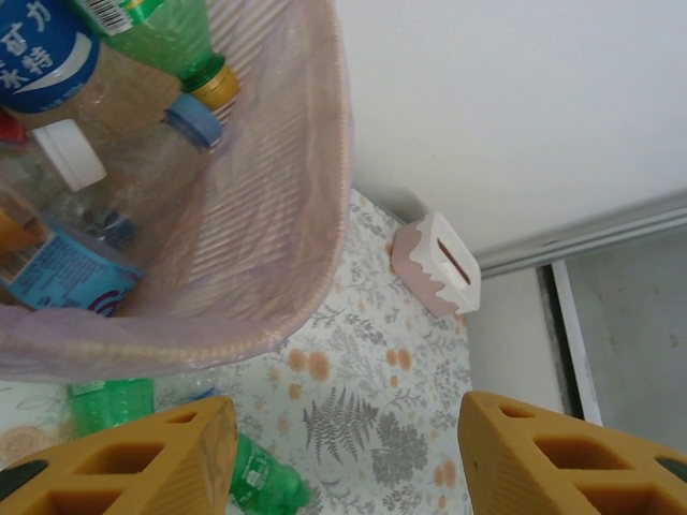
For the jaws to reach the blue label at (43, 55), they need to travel 142 mm left, 73 mm up and 147 mm forward.
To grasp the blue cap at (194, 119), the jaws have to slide left.
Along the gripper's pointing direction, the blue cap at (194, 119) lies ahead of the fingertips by 183 mm.
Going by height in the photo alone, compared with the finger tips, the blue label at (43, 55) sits higher.
